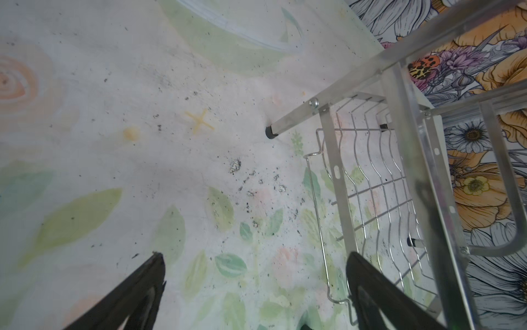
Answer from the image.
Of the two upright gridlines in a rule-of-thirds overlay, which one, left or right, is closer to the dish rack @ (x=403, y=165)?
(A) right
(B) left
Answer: (A) right
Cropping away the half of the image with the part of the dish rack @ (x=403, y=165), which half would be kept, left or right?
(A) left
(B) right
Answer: (A) left
